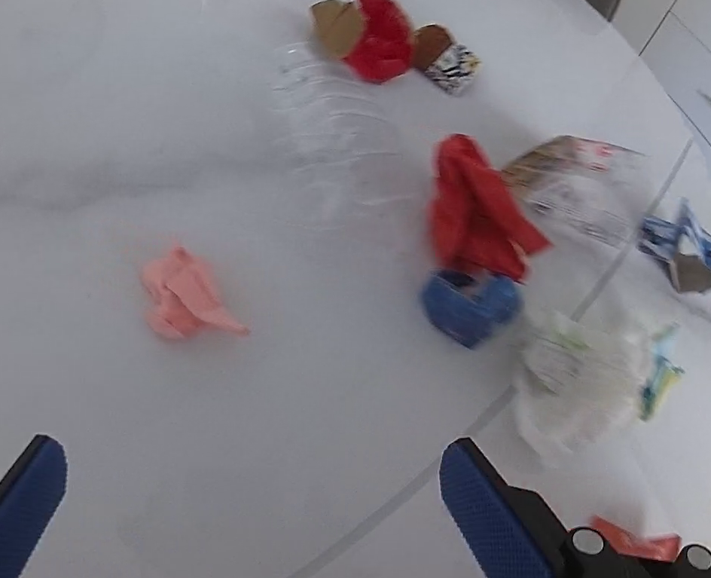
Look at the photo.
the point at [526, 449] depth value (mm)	230
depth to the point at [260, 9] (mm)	341
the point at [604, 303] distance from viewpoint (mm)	289
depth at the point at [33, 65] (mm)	266
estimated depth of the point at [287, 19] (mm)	340
